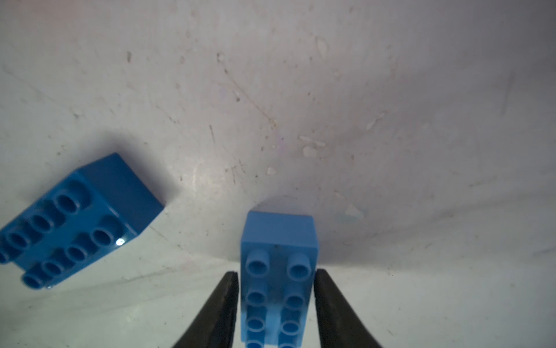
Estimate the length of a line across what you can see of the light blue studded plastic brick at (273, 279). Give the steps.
Real size ≈ 3.0 cm
Edges: (241, 279), (313, 279)
Size in the image = 313 − 241 = 72 px
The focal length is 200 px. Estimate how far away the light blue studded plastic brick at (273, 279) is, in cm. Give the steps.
Depth = focal length × real size ÷ size in the image = 200 × 3.0 ÷ 72 = 8.3 cm
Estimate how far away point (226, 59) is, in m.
0.073
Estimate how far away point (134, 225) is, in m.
0.084
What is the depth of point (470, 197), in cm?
9.0
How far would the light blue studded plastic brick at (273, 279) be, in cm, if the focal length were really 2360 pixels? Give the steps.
Depth = focal length × real size ÷ size in the image = 2360 × 3.0 ÷ 72 = 98.3 cm
